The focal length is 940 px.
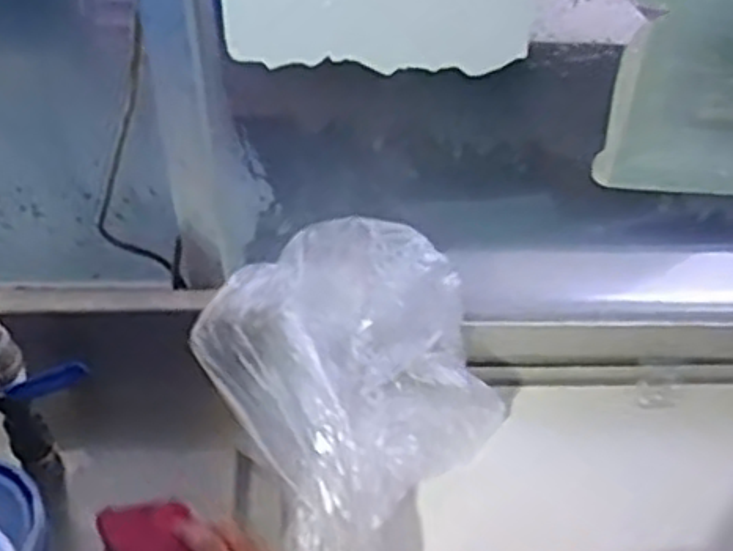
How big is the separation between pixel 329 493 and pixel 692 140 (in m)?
0.379

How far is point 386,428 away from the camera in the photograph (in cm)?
69.6

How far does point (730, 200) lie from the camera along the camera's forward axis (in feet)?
2.422

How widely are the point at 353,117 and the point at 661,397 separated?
0.396m

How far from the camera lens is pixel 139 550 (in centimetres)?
69.4

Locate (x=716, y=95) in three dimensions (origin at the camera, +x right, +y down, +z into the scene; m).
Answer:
(0.260, -0.134, 0.681)

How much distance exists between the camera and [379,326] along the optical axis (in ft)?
2.265

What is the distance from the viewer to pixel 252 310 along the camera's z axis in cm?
71.4

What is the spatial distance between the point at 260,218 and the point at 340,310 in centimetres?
10.2

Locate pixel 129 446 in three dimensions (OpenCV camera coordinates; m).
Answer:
(-0.202, 0.146, 0.827)

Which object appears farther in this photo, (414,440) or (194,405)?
(194,405)

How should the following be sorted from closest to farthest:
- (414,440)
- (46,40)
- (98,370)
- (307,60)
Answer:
(307,60)
(414,440)
(98,370)
(46,40)

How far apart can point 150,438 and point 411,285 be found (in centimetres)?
28.1

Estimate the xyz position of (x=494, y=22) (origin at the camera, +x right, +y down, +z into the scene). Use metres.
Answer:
(0.087, -0.172, 0.635)

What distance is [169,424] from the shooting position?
823 mm

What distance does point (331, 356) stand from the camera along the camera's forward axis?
0.703 metres

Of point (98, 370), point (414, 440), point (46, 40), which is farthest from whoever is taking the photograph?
point (46, 40)

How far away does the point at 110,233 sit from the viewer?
0.814 m

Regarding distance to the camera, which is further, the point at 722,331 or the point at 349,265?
the point at 722,331

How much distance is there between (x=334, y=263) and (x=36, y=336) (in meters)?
0.248

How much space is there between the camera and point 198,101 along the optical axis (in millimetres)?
673

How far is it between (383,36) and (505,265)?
0.450m

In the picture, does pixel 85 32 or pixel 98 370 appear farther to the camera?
pixel 85 32
